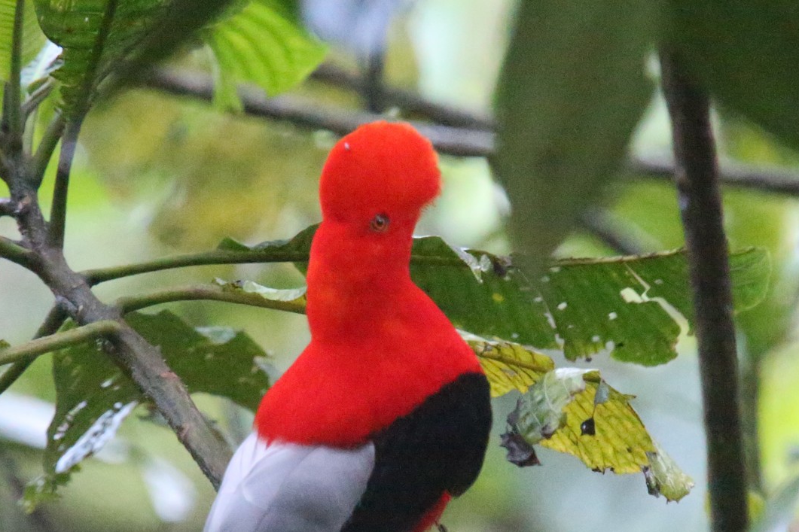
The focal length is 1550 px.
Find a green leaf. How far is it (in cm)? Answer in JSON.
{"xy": [562, 293], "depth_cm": 73.2}
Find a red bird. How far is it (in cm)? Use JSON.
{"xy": [340, 438], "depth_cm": 70.2}
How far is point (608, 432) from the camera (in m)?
0.688
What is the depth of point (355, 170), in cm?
64.1
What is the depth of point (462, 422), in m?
0.711
